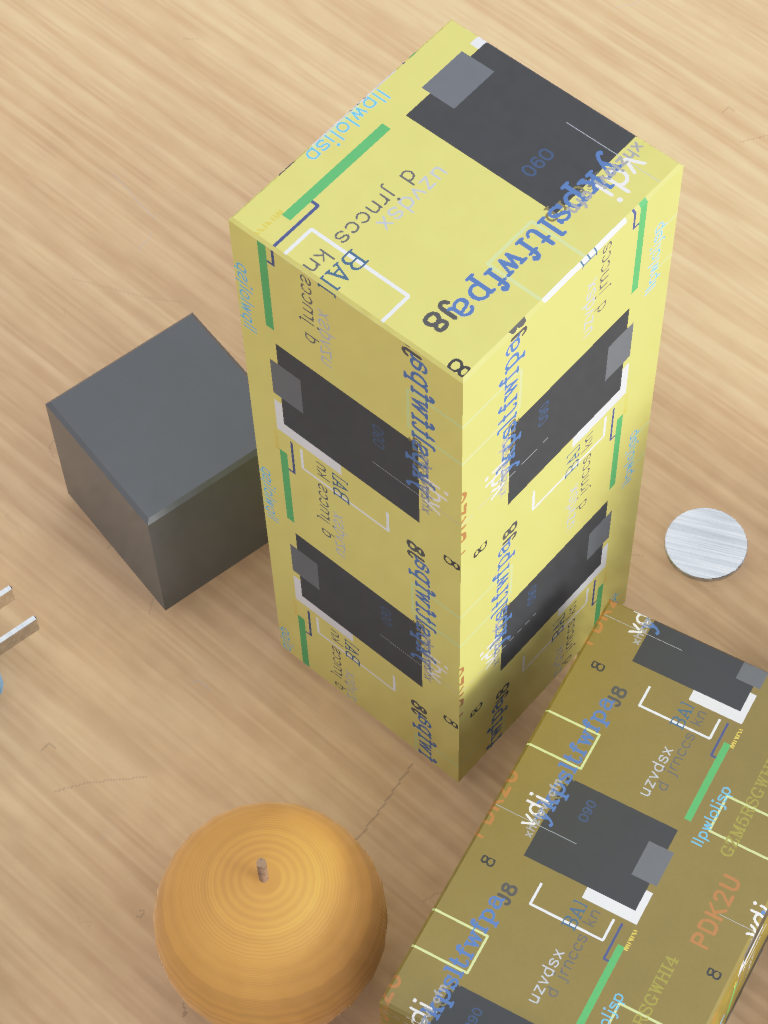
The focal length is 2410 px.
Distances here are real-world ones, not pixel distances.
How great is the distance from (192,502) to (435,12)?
0.240 metres

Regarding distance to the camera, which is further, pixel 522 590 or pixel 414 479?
pixel 522 590

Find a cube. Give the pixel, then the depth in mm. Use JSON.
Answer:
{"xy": [166, 459], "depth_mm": 678}

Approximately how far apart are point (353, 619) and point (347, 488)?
6.9 cm

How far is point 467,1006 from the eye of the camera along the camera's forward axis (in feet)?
1.909

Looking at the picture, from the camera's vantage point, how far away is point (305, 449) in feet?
1.937

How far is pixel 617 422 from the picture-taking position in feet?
1.985

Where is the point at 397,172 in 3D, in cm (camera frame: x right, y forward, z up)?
(0.3, 53.6, 7.6)

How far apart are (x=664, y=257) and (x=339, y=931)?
0.617 ft

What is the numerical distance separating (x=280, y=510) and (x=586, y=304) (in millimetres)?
126

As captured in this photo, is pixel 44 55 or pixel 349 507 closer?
pixel 349 507

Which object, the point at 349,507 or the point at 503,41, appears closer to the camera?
the point at 349,507

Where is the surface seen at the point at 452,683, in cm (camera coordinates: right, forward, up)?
(1.8, 63.1, -4.5)

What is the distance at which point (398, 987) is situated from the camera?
585 mm

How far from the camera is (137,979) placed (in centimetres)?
65.4

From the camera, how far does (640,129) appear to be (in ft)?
2.629

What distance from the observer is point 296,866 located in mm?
610

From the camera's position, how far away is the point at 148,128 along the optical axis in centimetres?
80.6
